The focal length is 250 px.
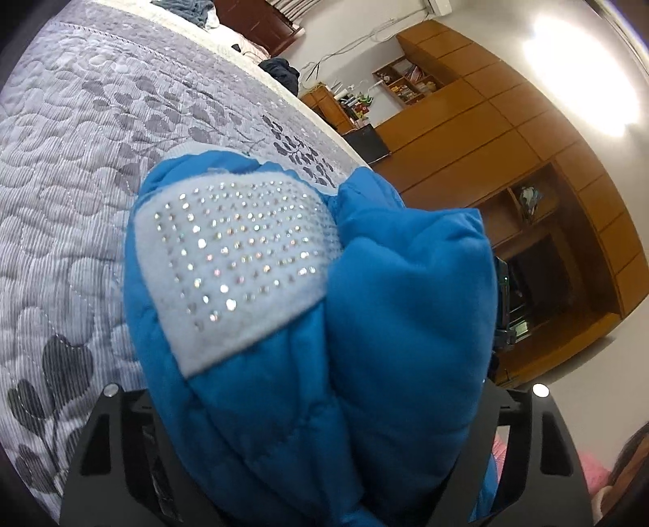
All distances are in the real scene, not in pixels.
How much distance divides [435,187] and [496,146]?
65.1 centimetres

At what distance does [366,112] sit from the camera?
2.813m

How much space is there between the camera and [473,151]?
155.0cm

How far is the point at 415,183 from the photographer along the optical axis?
181.0 cm

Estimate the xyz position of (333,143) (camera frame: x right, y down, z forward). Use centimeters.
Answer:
(1.9, -32.9, 60.3)

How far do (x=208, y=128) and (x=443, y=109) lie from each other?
224.8 centimetres

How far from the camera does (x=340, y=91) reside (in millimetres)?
2497

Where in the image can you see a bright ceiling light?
[584, 81]

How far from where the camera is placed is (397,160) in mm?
1905

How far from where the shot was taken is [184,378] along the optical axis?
4.4cm

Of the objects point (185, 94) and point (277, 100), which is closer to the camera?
point (185, 94)

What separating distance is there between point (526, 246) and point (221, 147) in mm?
2440

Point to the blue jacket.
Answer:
(365, 324)

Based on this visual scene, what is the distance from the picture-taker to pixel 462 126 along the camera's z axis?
159.2 cm

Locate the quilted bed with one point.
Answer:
[81, 161]

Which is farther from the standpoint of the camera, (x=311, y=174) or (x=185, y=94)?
(x=311, y=174)

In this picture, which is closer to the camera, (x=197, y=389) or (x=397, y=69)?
(x=197, y=389)

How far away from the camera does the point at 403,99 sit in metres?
2.370

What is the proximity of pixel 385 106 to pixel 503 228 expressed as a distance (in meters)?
2.148

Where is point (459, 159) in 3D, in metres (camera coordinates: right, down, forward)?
(1.037, -0.846, 1.612)
